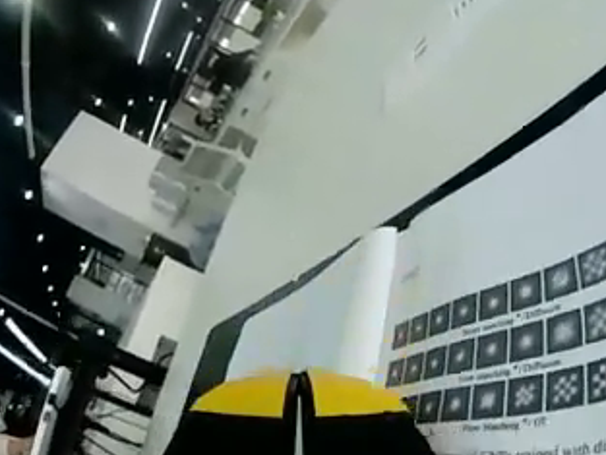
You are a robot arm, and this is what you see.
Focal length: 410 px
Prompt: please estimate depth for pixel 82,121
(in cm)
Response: 430.3cm

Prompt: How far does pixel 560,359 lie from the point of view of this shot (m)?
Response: 0.064m

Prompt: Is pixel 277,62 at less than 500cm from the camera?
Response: yes

